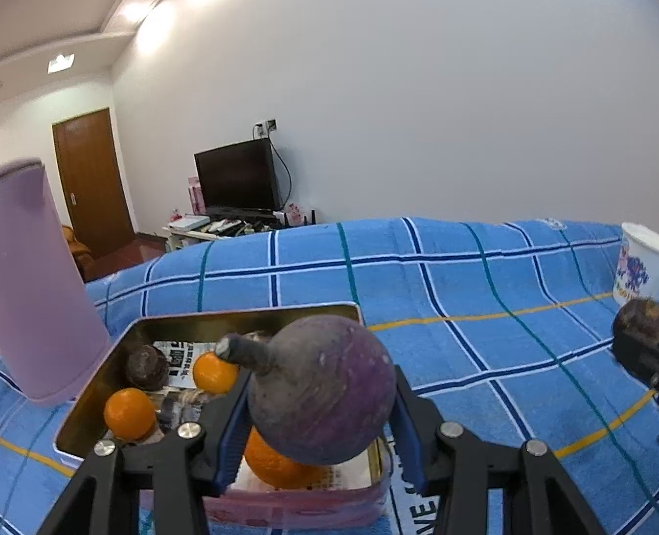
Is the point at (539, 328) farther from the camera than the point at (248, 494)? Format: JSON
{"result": true}
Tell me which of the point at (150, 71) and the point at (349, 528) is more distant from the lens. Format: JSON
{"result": "point at (150, 71)"}
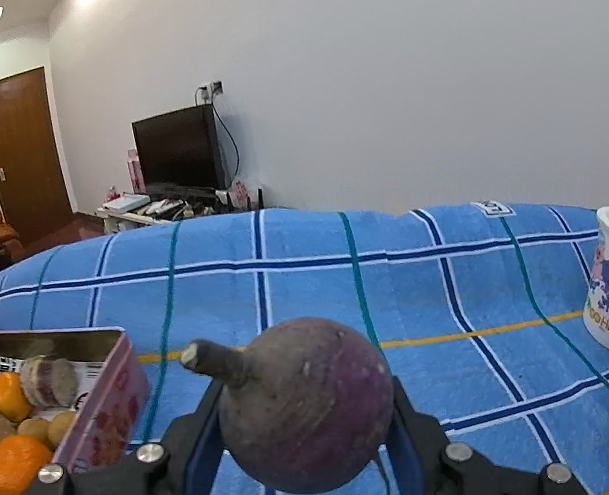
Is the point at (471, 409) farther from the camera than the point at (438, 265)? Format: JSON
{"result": false}
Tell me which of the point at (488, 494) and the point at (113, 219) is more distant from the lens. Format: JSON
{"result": "point at (113, 219)"}
